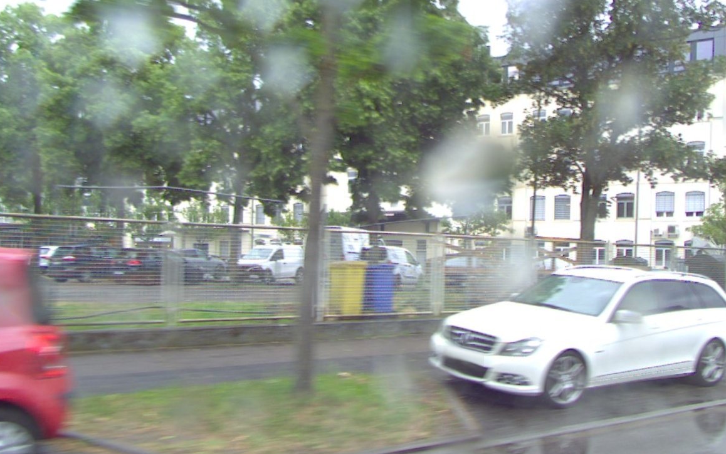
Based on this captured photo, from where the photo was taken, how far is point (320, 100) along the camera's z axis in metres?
6.01

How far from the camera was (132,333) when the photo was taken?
8957 millimetres

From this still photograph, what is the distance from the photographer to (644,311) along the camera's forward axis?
749 cm

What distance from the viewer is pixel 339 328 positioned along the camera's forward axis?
35.2 ft

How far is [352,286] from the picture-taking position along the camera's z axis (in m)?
11.3

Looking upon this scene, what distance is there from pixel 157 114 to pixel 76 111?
706 cm

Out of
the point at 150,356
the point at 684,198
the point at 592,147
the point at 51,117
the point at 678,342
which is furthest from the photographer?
the point at 684,198

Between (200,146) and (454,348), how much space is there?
2054 cm

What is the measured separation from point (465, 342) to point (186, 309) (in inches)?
245

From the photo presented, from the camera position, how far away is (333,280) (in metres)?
11.3

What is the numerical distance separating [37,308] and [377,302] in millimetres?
7864

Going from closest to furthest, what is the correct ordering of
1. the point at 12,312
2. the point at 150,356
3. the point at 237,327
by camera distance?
the point at 12,312 → the point at 150,356 → the point at 237,327

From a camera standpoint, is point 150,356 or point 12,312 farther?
point 150,356

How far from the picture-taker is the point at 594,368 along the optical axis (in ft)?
22.7

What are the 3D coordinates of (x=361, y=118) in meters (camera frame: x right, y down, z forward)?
(-0.02, -1.02, 6.16)

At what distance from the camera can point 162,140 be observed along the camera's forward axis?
23.3 meters

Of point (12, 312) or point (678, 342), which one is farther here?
point (678, 342)

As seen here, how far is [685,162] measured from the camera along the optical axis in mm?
17070

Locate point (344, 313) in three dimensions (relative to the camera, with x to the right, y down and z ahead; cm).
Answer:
(-34, 154, 1139)

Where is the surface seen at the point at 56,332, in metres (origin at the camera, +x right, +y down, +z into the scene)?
(-2.10, 0.69, 4.19)

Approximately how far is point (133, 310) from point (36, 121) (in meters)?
16.5

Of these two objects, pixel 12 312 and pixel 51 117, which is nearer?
pixel 12 312

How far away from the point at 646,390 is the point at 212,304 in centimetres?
773
